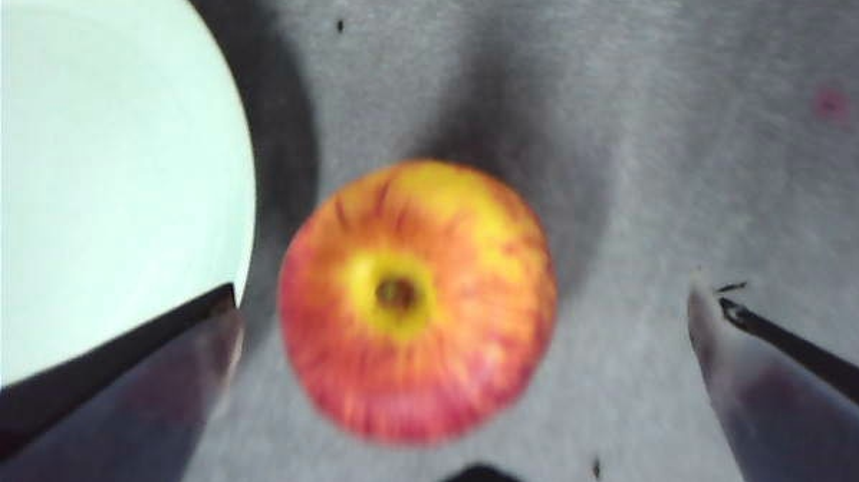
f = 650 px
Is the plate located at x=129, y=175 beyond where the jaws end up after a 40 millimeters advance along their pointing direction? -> Yes.
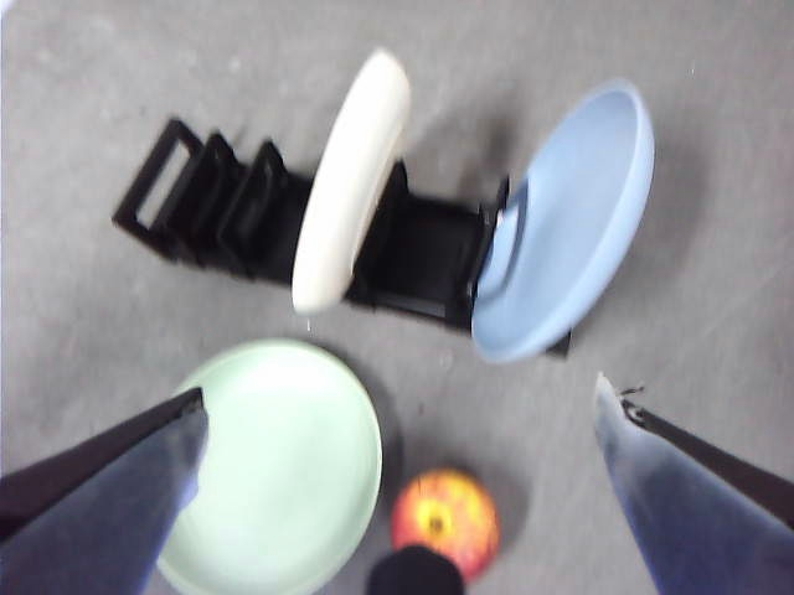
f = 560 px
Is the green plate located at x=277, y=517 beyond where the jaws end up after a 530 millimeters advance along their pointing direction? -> No.
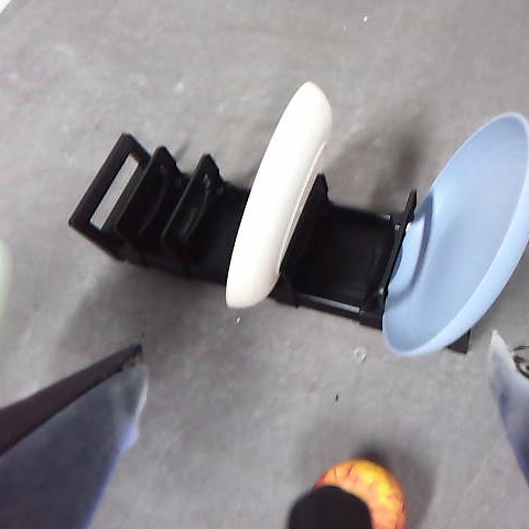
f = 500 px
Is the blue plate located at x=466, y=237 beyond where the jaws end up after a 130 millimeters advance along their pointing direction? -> Yes.
